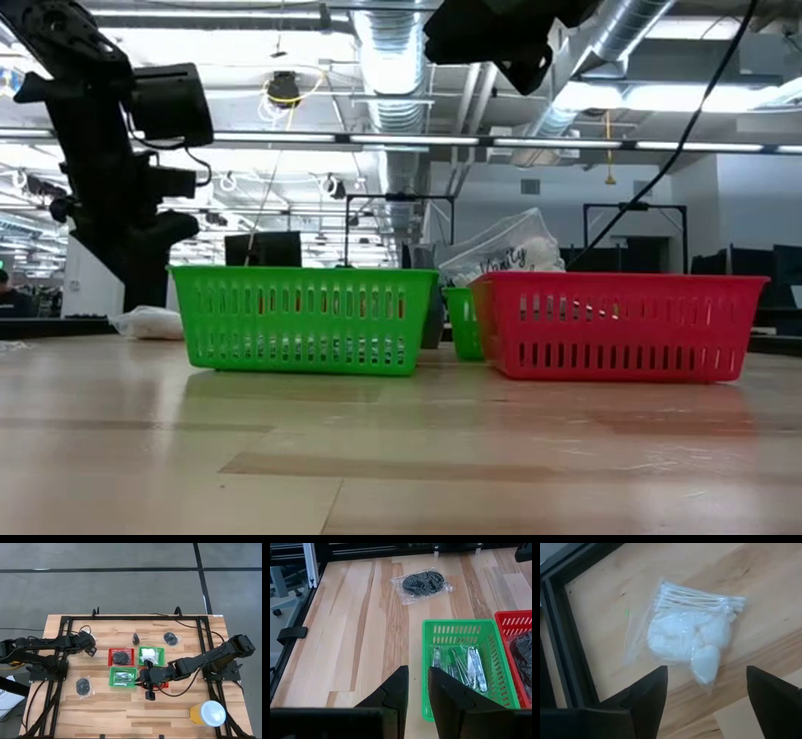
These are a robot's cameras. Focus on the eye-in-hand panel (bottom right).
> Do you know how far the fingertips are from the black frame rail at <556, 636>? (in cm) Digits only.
19.2
